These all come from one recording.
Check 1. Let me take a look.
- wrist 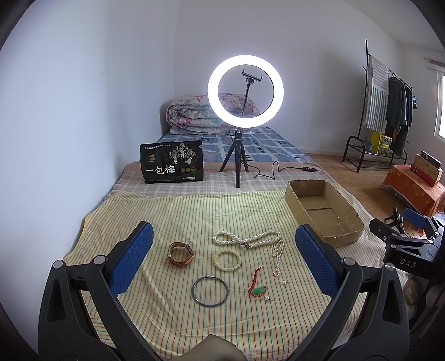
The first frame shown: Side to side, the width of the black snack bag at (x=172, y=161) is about 14.7 centimetres.
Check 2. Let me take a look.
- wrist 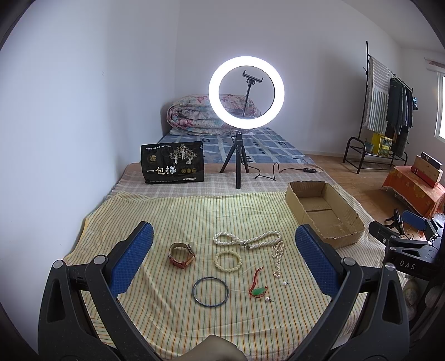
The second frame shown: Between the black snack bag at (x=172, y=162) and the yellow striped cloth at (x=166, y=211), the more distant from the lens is the black snack bag.
